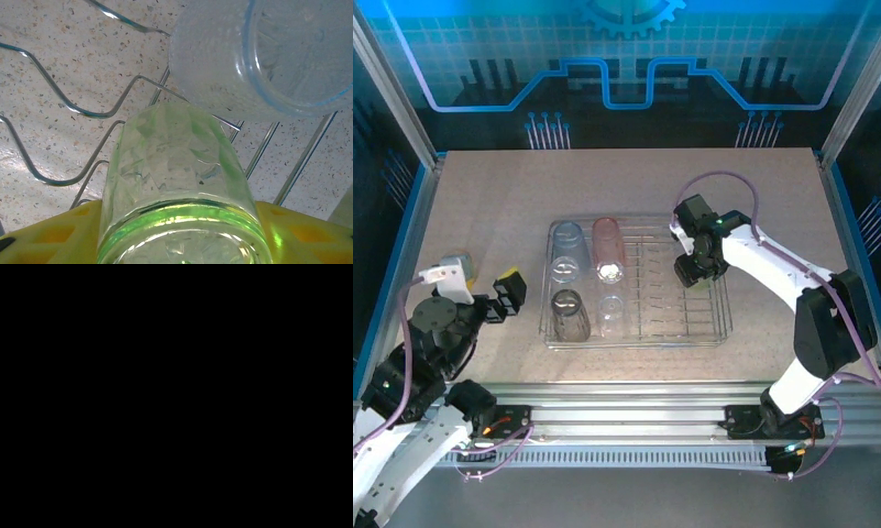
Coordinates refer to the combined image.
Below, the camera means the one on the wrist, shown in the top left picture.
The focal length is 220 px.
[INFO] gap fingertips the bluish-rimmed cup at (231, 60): 2.6 in.
